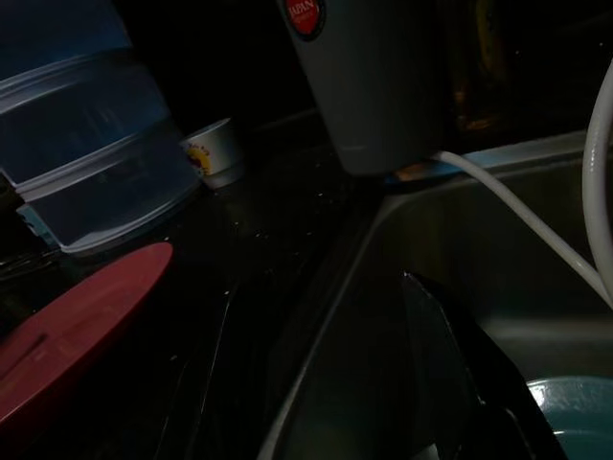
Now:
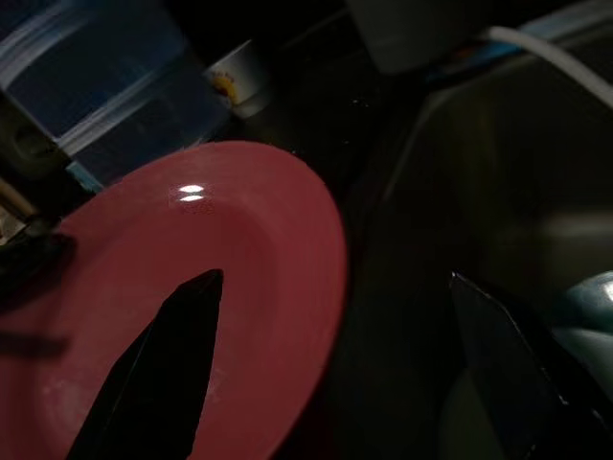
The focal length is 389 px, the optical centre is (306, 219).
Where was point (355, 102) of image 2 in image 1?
[321, 195]
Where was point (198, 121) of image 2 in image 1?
[168, 185]
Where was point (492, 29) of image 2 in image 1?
[443, 153]
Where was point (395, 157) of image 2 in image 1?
[351, 254]
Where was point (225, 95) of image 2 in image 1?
[198, 165]
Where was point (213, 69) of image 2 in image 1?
[190, 141]
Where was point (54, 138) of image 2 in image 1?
[13, 183]
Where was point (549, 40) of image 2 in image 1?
[487, 170]
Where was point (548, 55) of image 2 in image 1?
[486, 182]
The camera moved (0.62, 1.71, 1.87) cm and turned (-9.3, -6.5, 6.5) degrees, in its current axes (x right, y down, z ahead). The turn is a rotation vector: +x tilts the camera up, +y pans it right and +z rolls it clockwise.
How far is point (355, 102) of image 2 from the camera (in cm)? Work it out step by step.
In image 1: (321, 195)
Lens distortion: small
Corrected for the turn = (321, 195) rotated by (9.3, 6.5, -6.5) degrees = (360, 126)
Shift in y = 126 - 102 = 24 px
Pixels from centre = 126 - 219 = -93 px
Depth = (focal length * move down - pixels from centre * move ahead) / shift = (389 * 1.71 - (-93) * 1.87) / 24 = (665.19 - (-173.91)) / 24 = 839.1 / 24 = 35.0 cm
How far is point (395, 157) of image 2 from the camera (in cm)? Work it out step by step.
In image 1: (351, 254)
Lens distortion: small
Corrected for the turn = (351, 254) rotated by (9.3, 6.5, -6.5) degrees = (397, 183)
Shift in y = 183 - 157 = 26 px
Pixels from centre = 183 - 219 = -36 px
Depth = (focal length * move down - pixels from centre * move ahead) / shift = (389 * 1.71 - (-36) * 1.87) / 26 = (665.19 - (-67.32)) / 26 = 732.51 / 26 = 28.2 cm
